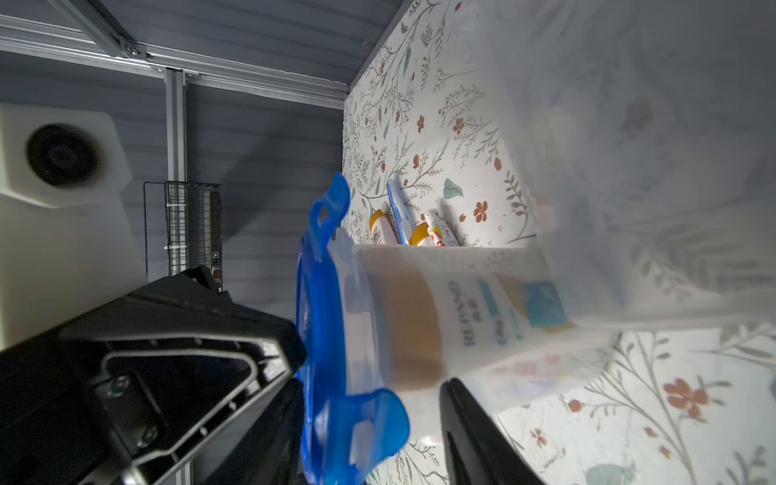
(1) How far left or right of the fingertips is the blue lid?
Solution: left by 1.2 cm
